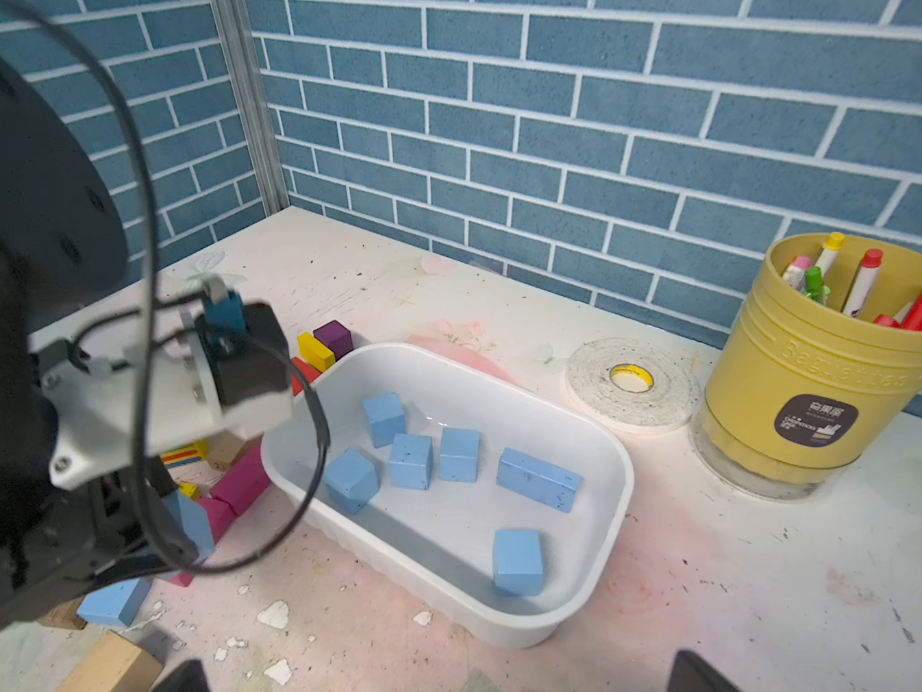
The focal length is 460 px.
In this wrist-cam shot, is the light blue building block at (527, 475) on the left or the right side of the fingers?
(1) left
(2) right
(2)
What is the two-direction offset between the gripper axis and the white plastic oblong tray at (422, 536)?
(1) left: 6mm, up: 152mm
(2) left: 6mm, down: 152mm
(2)
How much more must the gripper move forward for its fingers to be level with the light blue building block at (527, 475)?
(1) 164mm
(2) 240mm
(2)
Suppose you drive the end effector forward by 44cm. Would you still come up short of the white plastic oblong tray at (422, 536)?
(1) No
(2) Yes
(1)
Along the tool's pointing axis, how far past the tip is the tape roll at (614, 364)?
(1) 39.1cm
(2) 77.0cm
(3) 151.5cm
(1)
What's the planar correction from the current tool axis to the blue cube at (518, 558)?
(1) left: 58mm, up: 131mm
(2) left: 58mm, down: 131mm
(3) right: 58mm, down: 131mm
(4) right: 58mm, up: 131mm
(3)
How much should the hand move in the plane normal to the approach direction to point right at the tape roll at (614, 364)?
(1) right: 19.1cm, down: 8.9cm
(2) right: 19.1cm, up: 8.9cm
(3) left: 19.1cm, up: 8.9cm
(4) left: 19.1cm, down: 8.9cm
(1)
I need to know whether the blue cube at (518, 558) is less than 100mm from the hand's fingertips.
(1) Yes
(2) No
(2)
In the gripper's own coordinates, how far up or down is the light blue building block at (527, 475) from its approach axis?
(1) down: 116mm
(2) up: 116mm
(1)
